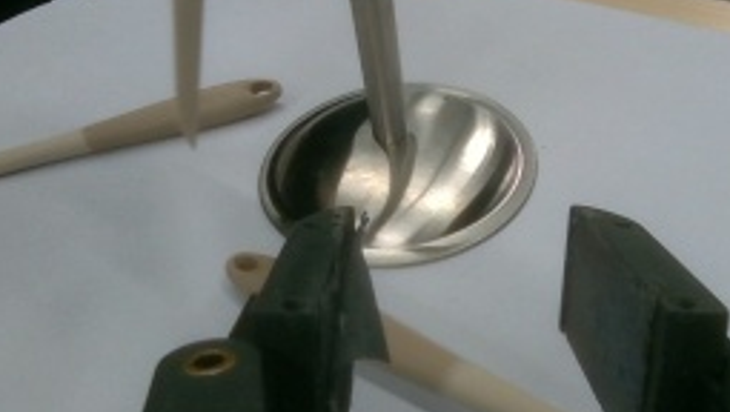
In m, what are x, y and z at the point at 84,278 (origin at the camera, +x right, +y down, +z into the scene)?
(-0.136, 0.036, 0.311)

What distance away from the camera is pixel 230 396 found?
6.6 centimetres

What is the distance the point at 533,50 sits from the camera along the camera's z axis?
403 millimetres

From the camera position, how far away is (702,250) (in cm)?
27.0

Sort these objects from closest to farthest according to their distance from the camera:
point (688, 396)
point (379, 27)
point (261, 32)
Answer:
point (688, 396) → point (379, 27) → point (261, 32)

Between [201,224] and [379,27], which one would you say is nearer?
[379,27]

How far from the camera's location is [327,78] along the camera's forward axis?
16.09 inches

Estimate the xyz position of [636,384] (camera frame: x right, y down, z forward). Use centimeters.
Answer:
(3.4, 2.2, 7.5)

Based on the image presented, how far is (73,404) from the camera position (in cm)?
26.1

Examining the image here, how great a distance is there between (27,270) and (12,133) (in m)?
0.131

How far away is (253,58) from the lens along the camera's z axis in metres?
0.438

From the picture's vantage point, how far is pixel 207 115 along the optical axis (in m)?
0.378

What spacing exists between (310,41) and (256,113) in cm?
8.9

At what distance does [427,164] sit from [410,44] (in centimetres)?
13.6

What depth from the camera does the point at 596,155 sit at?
0.323 meters

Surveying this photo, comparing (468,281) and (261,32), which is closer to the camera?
(468,281)

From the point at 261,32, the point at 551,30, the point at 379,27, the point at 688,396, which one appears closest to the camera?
the point at 688,396

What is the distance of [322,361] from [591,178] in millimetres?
267

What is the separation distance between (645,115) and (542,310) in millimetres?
150

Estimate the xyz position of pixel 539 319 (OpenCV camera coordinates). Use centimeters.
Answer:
(7.4, 4.8, 25.7)

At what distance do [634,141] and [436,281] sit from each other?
141 millimetres

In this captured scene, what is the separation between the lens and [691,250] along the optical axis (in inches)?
10.66

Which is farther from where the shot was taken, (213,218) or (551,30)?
(551,30)
